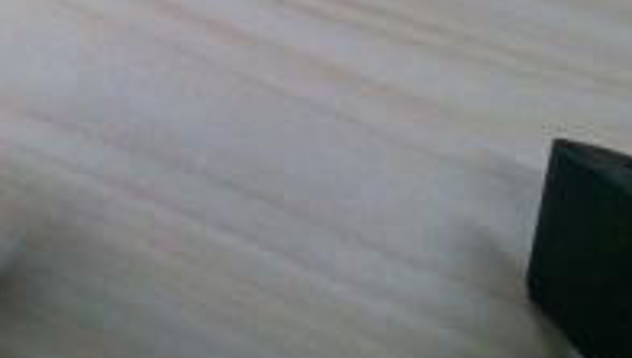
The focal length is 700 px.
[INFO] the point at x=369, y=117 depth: 12cm
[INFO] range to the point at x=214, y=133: 11cm
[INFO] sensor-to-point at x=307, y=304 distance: 10cm
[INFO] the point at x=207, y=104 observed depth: 12cm
